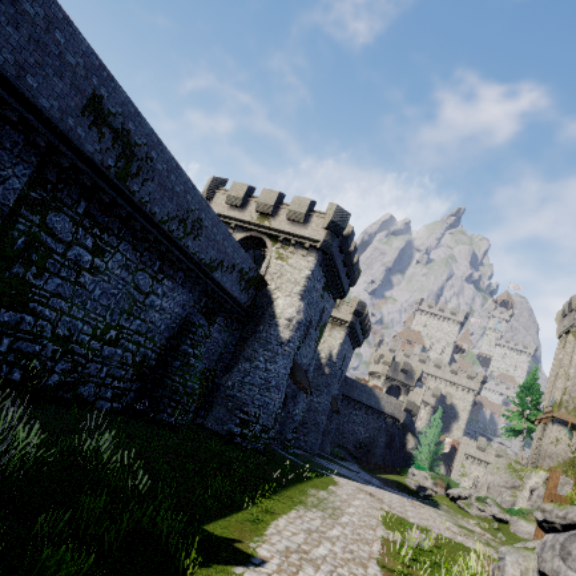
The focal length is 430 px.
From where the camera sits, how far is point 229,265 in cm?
2353

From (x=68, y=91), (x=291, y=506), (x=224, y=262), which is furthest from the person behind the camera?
(x=224, y=262)

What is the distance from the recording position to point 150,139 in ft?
50.2

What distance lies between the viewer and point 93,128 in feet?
42.4

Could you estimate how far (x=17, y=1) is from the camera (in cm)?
999

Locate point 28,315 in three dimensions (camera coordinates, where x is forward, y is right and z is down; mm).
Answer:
(13192, -8365, 904)

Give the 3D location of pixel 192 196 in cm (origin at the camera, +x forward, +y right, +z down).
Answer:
(1856, -427, -401)

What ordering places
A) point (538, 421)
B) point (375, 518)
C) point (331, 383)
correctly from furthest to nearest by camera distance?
1. point (538, 421)
2. point (331, 383)
3. point (375, 518)

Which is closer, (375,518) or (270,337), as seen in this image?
(375,518)

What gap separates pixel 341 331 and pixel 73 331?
35490mm

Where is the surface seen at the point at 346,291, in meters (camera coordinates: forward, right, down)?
(38.58, 5.11, 0.40)

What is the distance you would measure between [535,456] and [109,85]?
55136 mm

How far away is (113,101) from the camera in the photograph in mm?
13342

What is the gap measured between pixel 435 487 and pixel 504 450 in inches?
1332

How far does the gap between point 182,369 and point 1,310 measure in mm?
9789

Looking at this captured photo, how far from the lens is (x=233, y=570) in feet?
25.5

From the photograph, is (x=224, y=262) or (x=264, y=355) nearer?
(x=224, y=262)

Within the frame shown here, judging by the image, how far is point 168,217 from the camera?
57.3ft

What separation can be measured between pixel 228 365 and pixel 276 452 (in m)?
6.90

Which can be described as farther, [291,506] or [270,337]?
[270,337]

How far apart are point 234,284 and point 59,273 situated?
38.9ft

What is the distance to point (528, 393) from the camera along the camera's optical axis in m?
57.4

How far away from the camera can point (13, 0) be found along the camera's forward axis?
990cm
